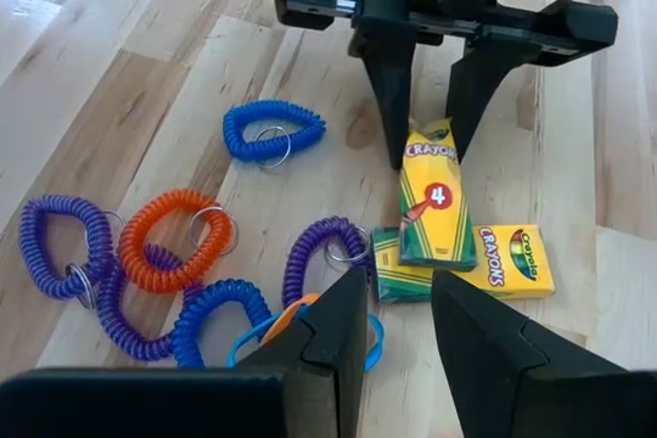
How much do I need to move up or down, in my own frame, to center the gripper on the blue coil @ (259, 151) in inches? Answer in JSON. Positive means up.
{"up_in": 0.7}
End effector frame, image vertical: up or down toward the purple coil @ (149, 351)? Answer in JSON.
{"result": "down"}
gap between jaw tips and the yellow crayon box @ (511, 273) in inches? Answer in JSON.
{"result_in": 4.7}
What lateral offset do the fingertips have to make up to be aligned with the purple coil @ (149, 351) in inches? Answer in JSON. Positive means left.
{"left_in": 4.1}
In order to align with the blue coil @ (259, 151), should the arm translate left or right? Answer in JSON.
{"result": "left"}
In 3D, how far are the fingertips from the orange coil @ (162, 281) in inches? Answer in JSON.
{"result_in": 4.5}
